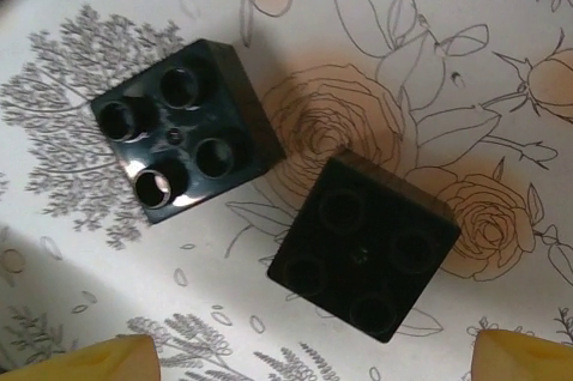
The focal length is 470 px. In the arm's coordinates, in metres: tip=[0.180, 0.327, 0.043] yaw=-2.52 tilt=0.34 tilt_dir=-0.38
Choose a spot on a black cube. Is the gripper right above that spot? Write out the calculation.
Black cube: pixel (367, 242)
Going straight down, the gripper lands at: (324, 329)
Error right in the image ≈ 0.010 m
Error up in the image ≈ 0.020 m
Image right, in the arm's axes = (cos(yaw), sin(yaw)) = (cos(-2.52), sin(-2.52)) = (-0.813, -0.582)
Image up, in the arm's axes = (-sin(yaw), cos(yaw)) = (0.582, -0.813)
Move = error right · image right + error up · image up = 0.010 · (-0.813, -0.582) + 0.020 · (0.582, -0.813) = (0.004, -0.022) m
New position = tip + move = (0.180, 0.327) + (0.004, -0.022) = (0.184, 0.305) m
Length of the move = √(0.004² + (-0.022)²) = 0.022 m
Lined up (within 0.02 m)? 0.022 ≥ 0.02, so no
